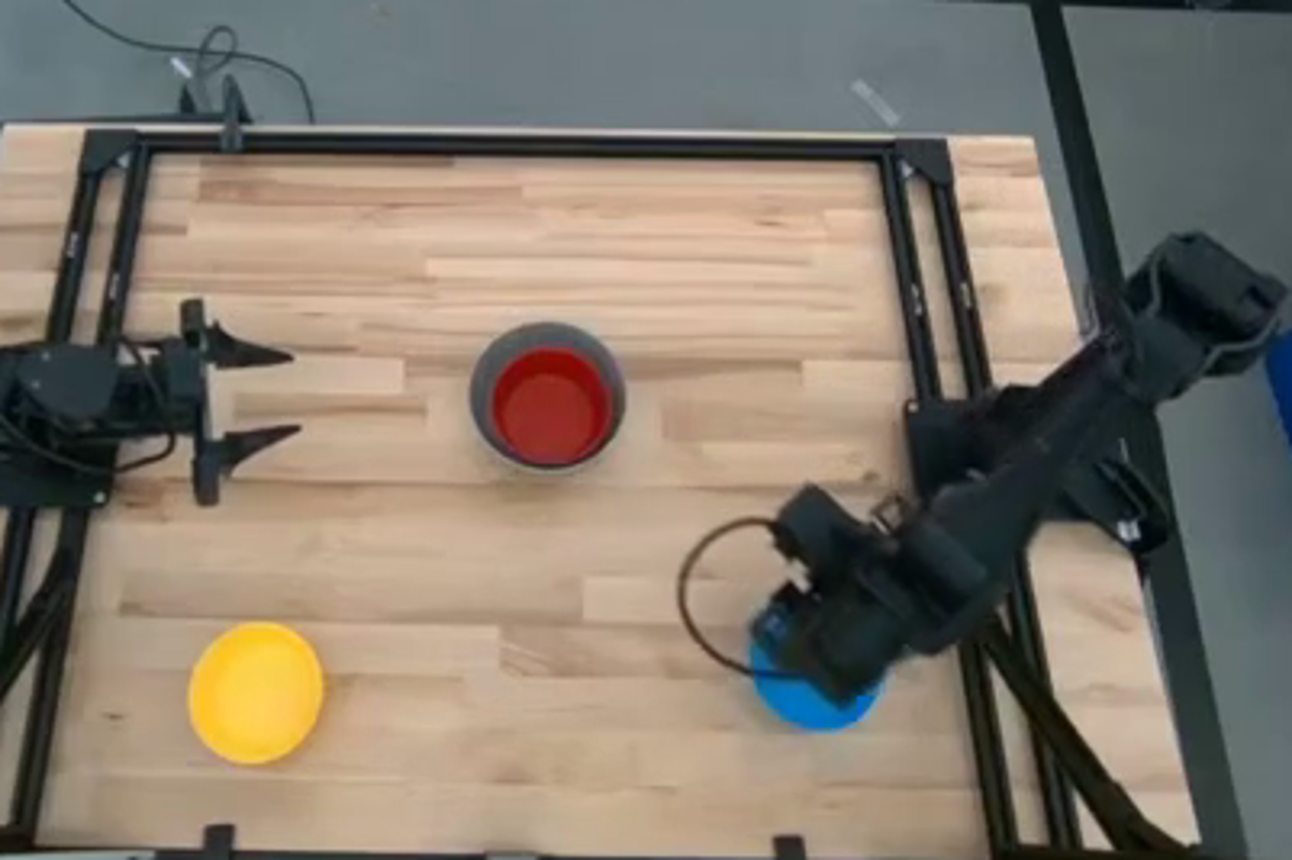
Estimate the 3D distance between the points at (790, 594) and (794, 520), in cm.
7.4
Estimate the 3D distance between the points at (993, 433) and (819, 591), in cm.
21.1
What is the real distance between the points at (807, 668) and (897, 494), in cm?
20.0
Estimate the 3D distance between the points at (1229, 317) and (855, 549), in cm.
30.4
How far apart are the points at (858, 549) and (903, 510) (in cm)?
7.8
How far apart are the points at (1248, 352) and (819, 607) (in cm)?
35.5
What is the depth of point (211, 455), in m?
0.871
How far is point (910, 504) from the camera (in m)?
0.861
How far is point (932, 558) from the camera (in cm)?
67.2
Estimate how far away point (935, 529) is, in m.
0.674
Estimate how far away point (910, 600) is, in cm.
70.4
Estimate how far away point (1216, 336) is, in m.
0.680
